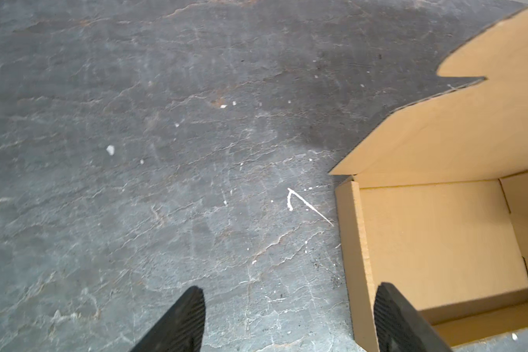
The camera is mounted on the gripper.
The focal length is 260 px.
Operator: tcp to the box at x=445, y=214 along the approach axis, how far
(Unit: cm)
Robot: Looks like 22.5cm.
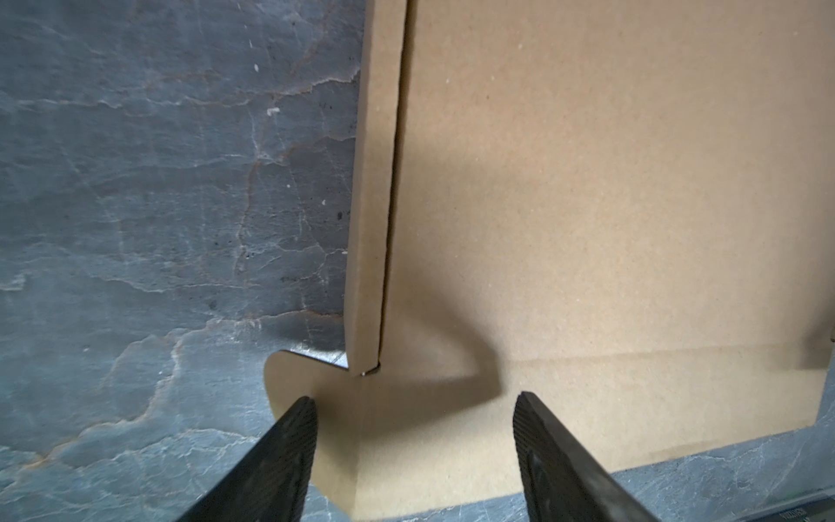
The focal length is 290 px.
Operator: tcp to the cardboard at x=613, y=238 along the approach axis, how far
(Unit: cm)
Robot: Looks like 3.5cm.
